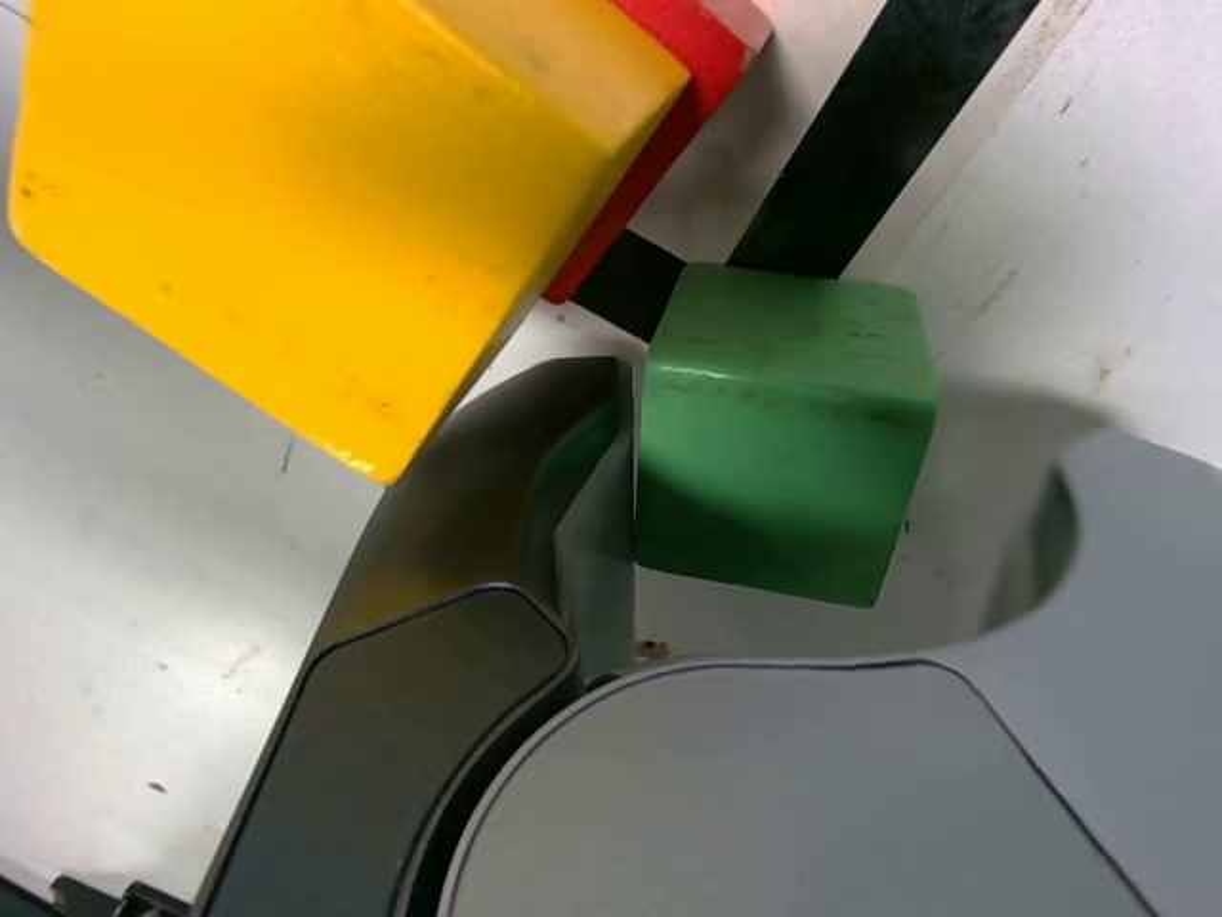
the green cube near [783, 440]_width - 1.4 inches
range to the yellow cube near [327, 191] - 2.2 inches
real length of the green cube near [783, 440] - 2.0 inches
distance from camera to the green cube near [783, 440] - 3.8 inches
